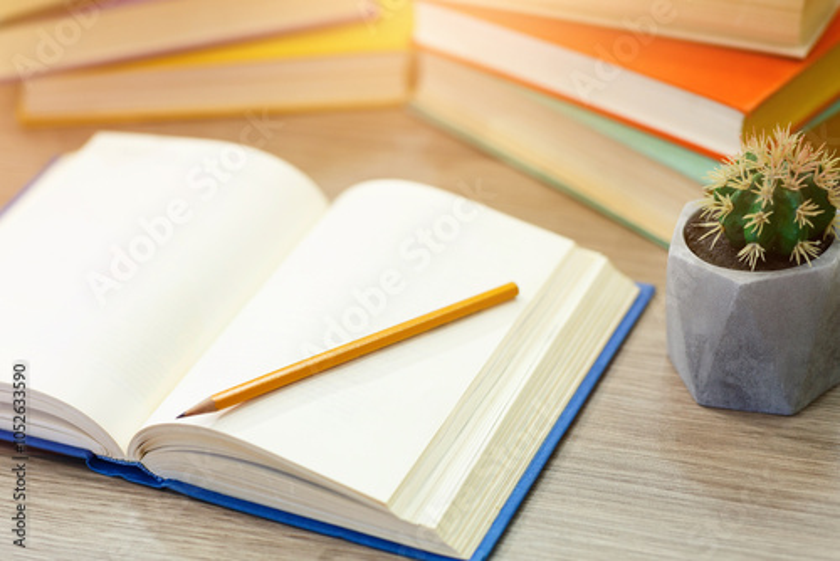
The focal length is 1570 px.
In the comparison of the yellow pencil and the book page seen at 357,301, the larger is the book page.
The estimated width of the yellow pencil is 7 mm.
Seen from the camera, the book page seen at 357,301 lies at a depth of 718 mm.
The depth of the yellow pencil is 686 mm.
